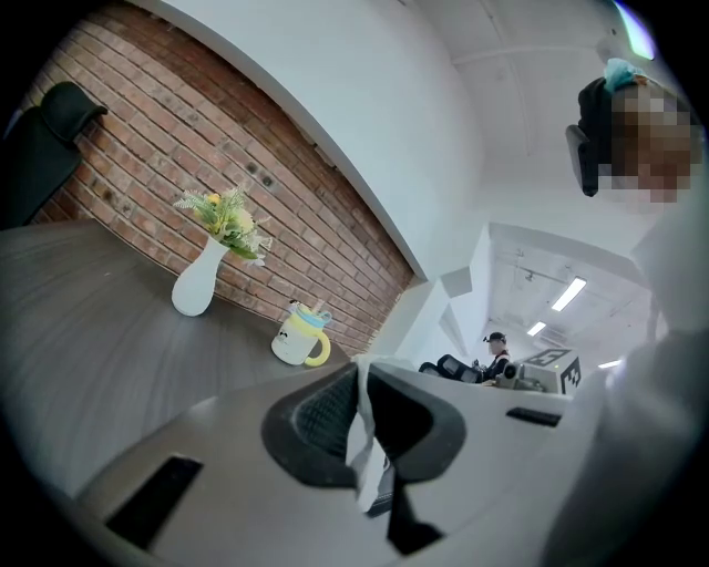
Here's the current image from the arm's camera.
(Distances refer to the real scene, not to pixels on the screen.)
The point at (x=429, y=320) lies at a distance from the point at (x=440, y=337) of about 136 cm.
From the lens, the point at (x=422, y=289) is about 114 cm away.
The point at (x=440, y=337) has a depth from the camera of 227 cm.
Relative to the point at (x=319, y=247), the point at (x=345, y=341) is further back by 29 cm.
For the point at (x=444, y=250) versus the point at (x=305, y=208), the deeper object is the point at (x=444, y=250).
